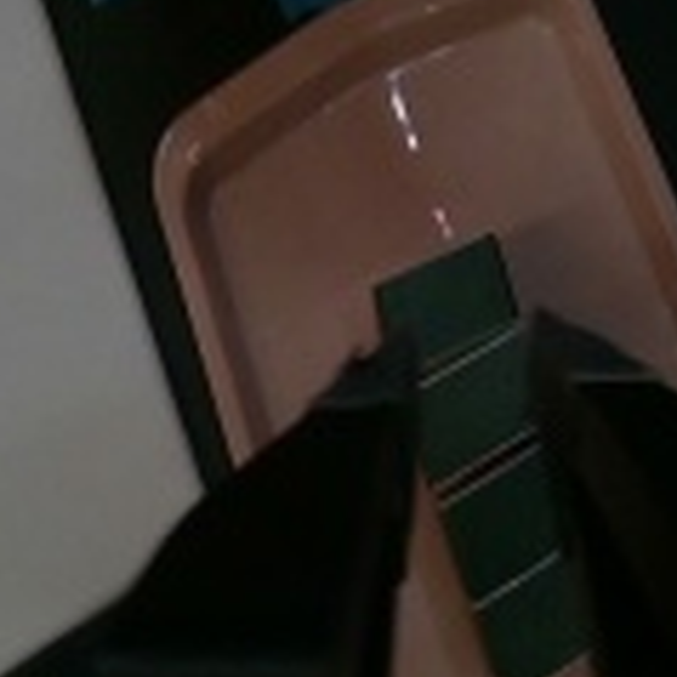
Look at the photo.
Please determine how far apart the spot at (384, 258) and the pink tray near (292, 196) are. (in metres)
Approx. 0.03 metres
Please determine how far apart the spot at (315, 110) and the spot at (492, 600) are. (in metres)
Approx. 0.13 metres
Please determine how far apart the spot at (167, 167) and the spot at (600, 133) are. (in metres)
Approx. 0.14 metres
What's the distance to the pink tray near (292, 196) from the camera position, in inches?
Approx. 12 inches
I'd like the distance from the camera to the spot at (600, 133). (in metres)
Approx. 0.29 metres
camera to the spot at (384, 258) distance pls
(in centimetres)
Approx. 29 centimetres
